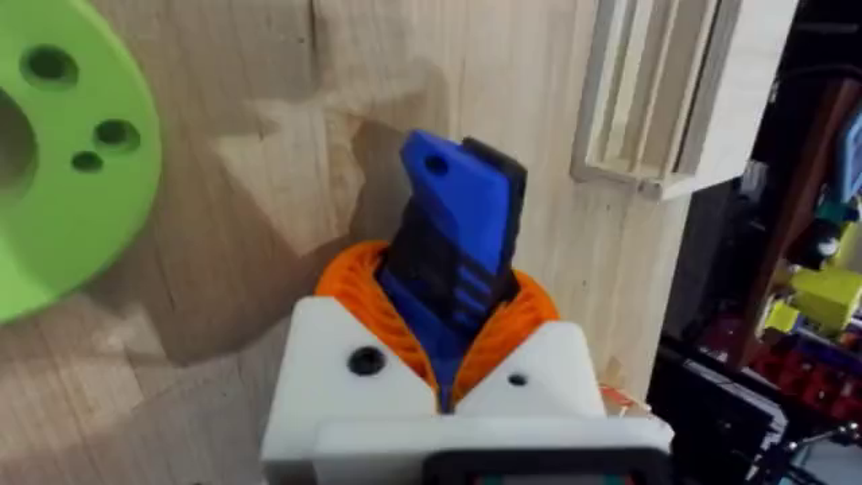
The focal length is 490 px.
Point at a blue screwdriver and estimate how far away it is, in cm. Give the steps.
Pixel: (455, 243)
Opposite edges: (381, 259), (515, 286)
Size in the image = √((515 − 381)² + (286 − 259)²) = 137 px
Physical size ≈ 5.0 cm
Depth = focal length × physical size / size in the image = 490 × 5.0 / 137 = 17.9 cm
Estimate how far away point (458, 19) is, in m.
0.195
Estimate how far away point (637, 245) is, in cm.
36.5
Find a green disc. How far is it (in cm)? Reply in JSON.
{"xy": [61, 160], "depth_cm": 11.4}
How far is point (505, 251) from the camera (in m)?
0.169
